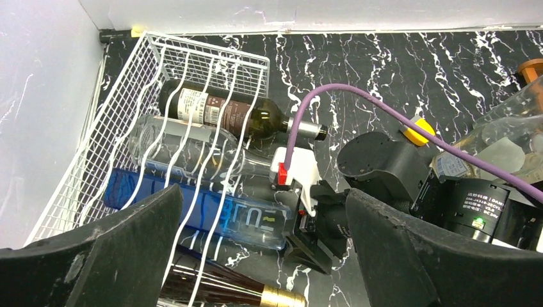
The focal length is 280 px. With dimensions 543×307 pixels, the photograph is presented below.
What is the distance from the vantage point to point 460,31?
0.650 m

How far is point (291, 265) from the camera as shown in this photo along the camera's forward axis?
1.454 feet

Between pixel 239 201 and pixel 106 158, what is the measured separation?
270 mm

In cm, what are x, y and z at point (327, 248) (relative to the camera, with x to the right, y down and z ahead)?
(7.5, 11.3, 33.9)

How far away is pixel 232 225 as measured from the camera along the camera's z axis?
411 mm

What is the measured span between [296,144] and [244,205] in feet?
0.541

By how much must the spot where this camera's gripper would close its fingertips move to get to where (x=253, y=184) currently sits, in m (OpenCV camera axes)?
(-0.020, 0.033, 0.344)

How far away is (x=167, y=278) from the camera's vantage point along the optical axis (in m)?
0.372

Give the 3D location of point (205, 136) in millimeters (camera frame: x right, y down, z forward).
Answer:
(-98, -32, 450)

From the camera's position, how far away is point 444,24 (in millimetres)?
648

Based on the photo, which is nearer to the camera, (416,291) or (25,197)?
(416,291)

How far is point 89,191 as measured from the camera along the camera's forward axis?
1.578 feet

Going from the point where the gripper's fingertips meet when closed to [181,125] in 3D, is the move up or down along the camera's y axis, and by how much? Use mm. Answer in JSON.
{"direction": "up", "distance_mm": 68}

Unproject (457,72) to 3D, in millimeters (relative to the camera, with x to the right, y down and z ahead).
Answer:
(421, -185, 603)

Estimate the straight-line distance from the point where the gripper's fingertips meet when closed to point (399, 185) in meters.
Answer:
0.148

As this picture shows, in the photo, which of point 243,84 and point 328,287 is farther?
point 243,84

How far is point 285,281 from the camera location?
43.4 centimetres

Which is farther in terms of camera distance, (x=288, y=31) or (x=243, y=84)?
(x=288, y=31)

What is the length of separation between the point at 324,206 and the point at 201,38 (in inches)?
19.40

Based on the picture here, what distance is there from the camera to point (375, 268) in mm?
108

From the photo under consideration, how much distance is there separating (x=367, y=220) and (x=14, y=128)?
50.4 centimetres

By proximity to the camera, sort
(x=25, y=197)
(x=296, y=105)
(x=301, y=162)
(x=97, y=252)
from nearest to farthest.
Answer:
1. (x=97, y=252)
2. (x=301, y=162)
3. (x=25, y=197)
4. (x=296, y=105)

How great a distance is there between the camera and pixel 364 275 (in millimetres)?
120

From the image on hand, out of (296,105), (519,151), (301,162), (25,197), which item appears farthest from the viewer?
(296,105)

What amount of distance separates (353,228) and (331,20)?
0.616m

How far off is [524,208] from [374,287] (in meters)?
0.201

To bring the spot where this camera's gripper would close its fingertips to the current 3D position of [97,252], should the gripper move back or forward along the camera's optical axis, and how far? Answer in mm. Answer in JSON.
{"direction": "back", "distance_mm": 75}
